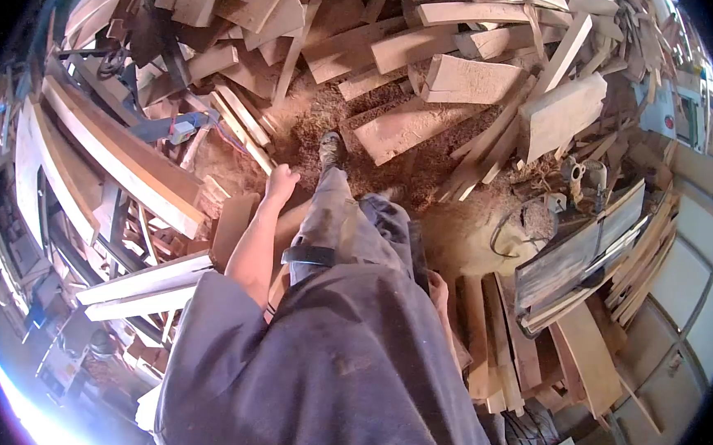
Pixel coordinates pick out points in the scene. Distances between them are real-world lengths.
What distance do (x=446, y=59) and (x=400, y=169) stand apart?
0.732m

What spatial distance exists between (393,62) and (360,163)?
53.3 cm

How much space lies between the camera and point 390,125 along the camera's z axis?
0.952 m

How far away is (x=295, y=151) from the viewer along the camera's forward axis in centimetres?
122.7

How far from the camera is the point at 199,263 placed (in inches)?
25.25

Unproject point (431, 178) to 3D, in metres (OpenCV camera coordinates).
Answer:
(0.413, -0.241, 1.335)

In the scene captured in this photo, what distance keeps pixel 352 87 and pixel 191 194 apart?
0.859 metres

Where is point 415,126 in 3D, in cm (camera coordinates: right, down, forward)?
(24.3, -39.4, 96.7)

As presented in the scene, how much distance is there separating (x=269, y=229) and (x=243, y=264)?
103 mm

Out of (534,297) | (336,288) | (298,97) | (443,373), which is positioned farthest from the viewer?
(298,97)

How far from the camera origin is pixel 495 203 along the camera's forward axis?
1.292m

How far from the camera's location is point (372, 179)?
4.478 ft

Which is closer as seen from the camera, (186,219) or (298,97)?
(186,219)

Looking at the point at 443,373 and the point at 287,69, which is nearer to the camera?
the point at 443,373

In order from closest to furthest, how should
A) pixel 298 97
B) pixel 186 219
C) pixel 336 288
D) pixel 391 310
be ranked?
pixel 391 310
pixel 336 288
pixel 186 219
pixel 298 97

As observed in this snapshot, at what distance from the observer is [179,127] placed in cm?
66.7

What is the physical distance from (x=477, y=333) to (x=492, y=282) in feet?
1.044

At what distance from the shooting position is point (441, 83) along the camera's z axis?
0.752 metres

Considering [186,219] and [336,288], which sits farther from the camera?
[186,219]

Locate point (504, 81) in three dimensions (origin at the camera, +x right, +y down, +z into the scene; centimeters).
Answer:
(63.4, -60.3, 82.2)

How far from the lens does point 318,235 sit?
537mm

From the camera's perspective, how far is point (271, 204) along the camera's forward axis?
19.75 inches

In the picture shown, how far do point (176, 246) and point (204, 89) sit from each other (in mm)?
1083
